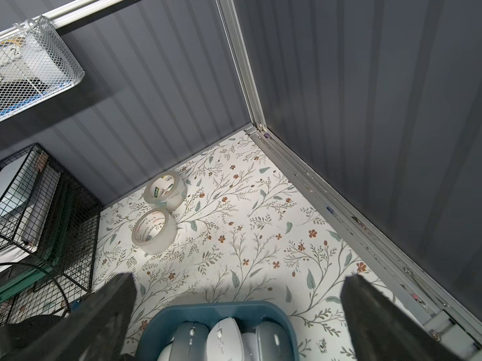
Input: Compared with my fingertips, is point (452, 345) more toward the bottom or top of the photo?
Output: Bottom.
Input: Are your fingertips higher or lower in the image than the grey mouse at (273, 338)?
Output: Higher.
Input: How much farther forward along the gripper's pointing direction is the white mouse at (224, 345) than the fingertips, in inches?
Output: 4.4 in.
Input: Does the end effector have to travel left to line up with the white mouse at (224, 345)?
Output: Yep.
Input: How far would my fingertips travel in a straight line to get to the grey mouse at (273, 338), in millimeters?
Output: 294 mm.
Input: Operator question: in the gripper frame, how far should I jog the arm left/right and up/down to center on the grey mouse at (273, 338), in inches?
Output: Right 1.8 in; down 10.5 in.
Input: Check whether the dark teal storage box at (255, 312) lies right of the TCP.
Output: Yep.
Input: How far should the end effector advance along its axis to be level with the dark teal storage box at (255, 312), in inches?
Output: 5.8 in.
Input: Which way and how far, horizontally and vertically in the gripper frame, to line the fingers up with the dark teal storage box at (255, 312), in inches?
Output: Right 0.8 in; down 10.4 in.
